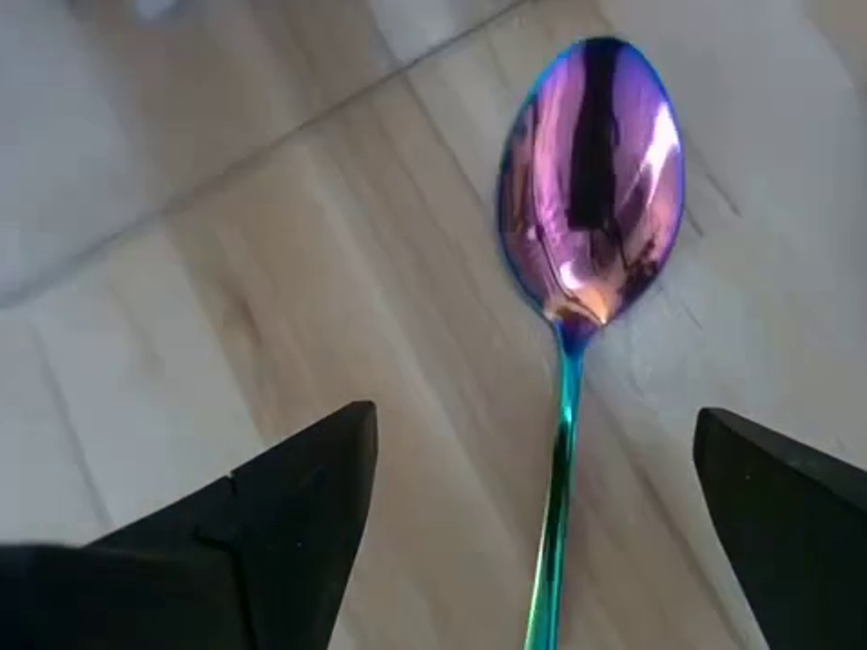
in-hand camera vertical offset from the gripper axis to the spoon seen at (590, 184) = up: 4.1 cm
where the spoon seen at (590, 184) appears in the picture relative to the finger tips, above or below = above
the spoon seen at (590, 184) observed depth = 12.2 cm
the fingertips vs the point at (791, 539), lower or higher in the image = higher
